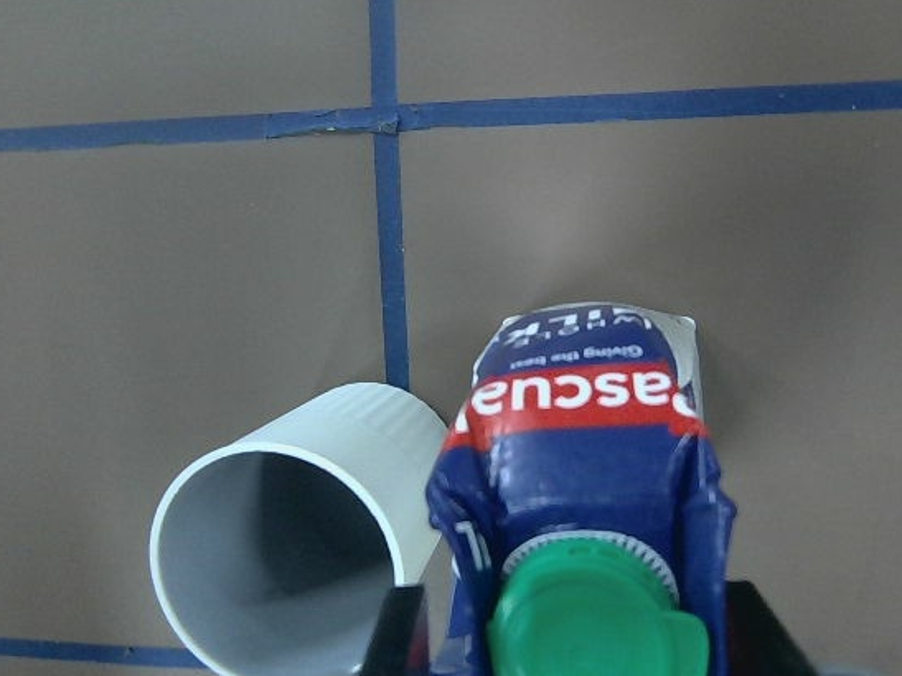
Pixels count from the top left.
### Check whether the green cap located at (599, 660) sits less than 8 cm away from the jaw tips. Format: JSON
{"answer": true}

